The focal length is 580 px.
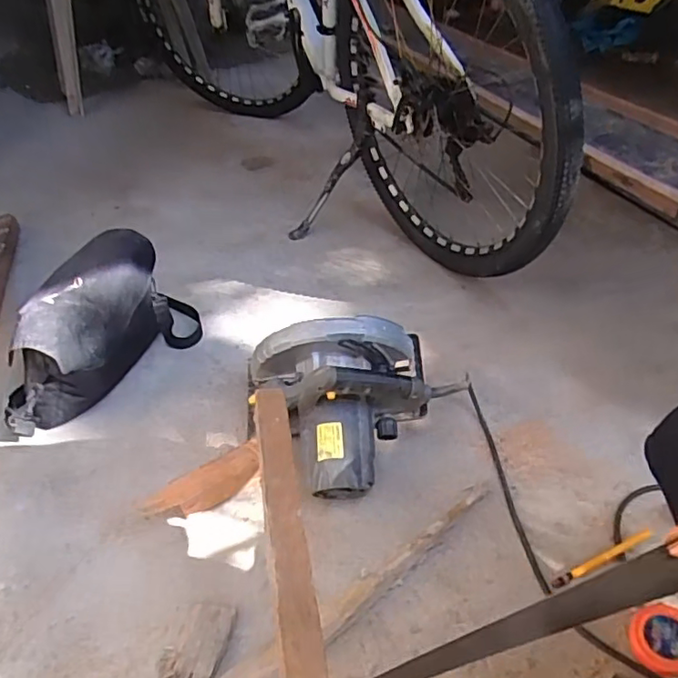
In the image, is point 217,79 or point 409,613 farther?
point 217,79

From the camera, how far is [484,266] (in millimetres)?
1121

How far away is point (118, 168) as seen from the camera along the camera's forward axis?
178.1cm

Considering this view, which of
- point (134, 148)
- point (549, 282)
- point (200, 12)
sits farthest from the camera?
point (200, 12)

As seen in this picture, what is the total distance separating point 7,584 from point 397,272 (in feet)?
2.874

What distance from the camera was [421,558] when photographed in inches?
28.62

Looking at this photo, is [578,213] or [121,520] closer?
[121,520]

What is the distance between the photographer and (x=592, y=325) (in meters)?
1.099

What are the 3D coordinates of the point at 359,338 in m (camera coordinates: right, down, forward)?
(0.028, -0.001, 0.791)

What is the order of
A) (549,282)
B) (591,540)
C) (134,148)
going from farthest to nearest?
(134,148) > (549,282) > (591,540)

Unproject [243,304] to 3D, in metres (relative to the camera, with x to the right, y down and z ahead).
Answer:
(-0.194, -0.070, 1.179)

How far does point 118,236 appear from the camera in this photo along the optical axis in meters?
0.977

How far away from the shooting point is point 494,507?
0.777m

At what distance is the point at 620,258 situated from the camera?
127.0 centimetres

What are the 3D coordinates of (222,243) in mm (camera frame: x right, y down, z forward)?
(-269, -221, 1342)

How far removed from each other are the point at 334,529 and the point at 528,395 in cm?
40.2

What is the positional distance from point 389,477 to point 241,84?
1949mm

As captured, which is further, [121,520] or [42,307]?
[42,307]

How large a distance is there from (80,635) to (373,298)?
29.85 inches

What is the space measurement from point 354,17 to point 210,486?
3.034 ft

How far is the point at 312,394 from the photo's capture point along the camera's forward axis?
0.745 meters

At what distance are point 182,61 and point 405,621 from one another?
6.362 feet

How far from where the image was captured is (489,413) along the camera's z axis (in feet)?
3.026
